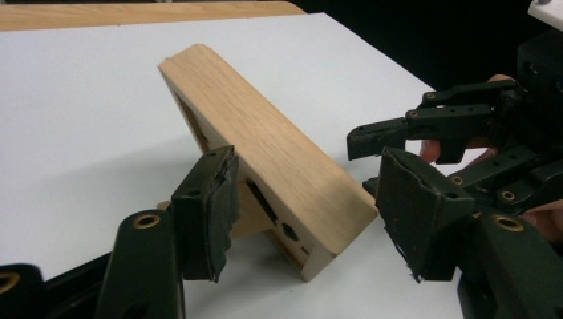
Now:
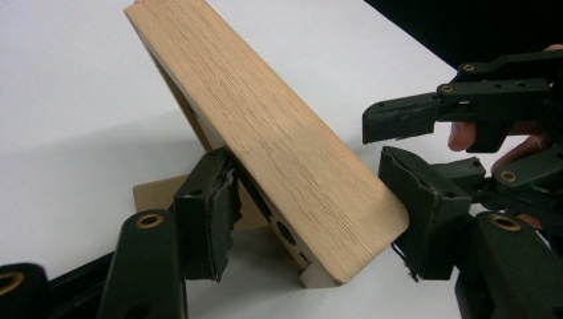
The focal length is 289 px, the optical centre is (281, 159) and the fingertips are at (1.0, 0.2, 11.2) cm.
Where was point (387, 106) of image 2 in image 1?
[366, 130]
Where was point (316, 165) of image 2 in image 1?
[312, 176]
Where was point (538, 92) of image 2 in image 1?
[483, 115]
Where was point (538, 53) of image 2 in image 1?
[481, 84]
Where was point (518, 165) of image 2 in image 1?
[465, 171]
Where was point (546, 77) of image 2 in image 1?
[489, 103]
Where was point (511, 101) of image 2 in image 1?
[464, 122]
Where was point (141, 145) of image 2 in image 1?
[155, 167]
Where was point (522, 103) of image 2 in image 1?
[472, 123]
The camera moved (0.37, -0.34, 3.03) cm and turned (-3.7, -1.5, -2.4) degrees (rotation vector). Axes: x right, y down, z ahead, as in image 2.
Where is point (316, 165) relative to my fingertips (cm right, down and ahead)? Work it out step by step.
Match in image 1: (312, 176)
Lens distortion: small
Corrected for the turn = (312, 176) rotated by (3.7, 1.5, 2.4) degrees = (319, 159)
Parallax in y = 159 - 165 = -6 px, too small to triangulate
Estimated depth ≈ 7.7 cm
Right of the camera = (x - centre x) · depth / focal length = (316 - 281) · 7.7 / 289 = 0.9 cm
Down from the camera = (y - centre y) · depth / focal length = (165 - 159) · 7.7 / 289 = 0.2 cm
From the fingertips = (right, down, depth) - fingertips = (0.9, 0.2, 7.7) - (1.0, 0.2, 11.2) = (-0.1, 0.0, -3.5) cm
Between the fingers? maybe
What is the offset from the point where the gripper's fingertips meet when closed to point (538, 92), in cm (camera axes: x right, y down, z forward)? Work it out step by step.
Match in image 1: (483, 115)
Lens distortion: small
Corrected for the turn = (483, 115) rotated by (3.7, 1.5, 2.4) degrees = (499, 104)
Parallax in x = 499 - 538 = -39 px
Pixels from centre = 499 - 281 = 218 px
Depth = (focal length · move right - pixels from centre · move ahead) / parallax = (289 · 0.37 - 218 · 3.03) / (-39) = (106.93 - 660.54) / (-39) = -553.61 / (-39) = 14.2 cm
Right of the camera = (x - centre x) · depth / focal length = (538 - 281) · 14.2 / 289 = 12.6 cm
Down from the camera = (y - centre y) · depth / focal length = (92 - 159) · 14.2 / 289 = -3.3 cm
From the fingertips = (right, down, depth) - fingertips = (12.6, -3.3, 14.2) - (1.0, 0.2, 11.2) = (11.6, -3.5, 3.0) cm
Between the fingers? no
